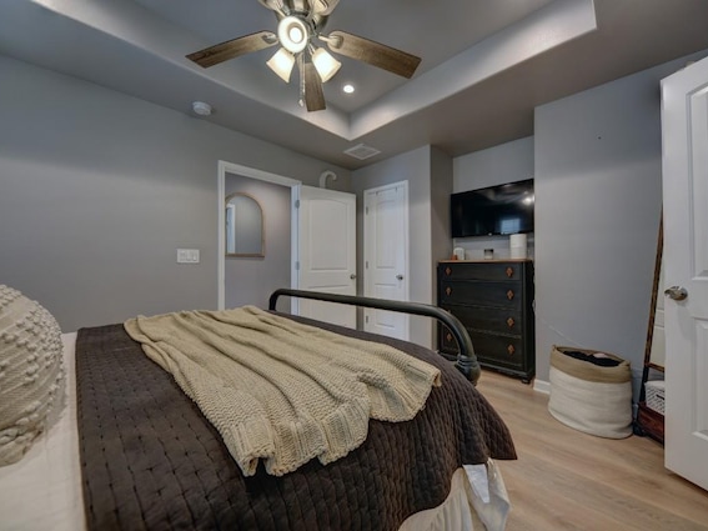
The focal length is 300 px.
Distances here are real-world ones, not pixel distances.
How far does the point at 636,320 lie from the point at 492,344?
1.07 metres

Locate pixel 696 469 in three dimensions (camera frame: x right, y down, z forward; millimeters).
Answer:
(1582, 942, 1373)

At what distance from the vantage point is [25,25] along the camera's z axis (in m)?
1.69

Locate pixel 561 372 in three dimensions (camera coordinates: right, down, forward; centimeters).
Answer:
(142, 73, 203)

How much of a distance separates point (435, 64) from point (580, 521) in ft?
9.57

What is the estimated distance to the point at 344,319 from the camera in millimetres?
3795

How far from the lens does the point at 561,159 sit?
241cm

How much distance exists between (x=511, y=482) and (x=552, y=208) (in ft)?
6.66

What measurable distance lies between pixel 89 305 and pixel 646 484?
352cm

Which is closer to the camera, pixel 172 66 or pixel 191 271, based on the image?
pixel 172 66

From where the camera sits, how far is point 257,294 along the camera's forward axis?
4.15 metres

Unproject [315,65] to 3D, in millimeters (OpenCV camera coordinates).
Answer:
(-231, -1189, 1770)

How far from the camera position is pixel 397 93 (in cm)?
270

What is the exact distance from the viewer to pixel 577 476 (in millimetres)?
1478

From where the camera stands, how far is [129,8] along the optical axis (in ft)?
5.98

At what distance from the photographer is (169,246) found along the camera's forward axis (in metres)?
2.56

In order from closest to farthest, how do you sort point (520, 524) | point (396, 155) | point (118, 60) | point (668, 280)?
point (520, 524) → point (668, 280) → point (118, 60) → point (396, 155)

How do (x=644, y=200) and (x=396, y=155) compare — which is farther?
(x=396, y=155)

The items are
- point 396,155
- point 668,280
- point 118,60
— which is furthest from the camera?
point 396,155

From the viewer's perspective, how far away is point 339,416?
0.66m

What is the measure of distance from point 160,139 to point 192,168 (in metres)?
0.31

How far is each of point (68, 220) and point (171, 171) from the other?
0.81 meters

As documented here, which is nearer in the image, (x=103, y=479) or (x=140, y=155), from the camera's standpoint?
(x=103, y=479)
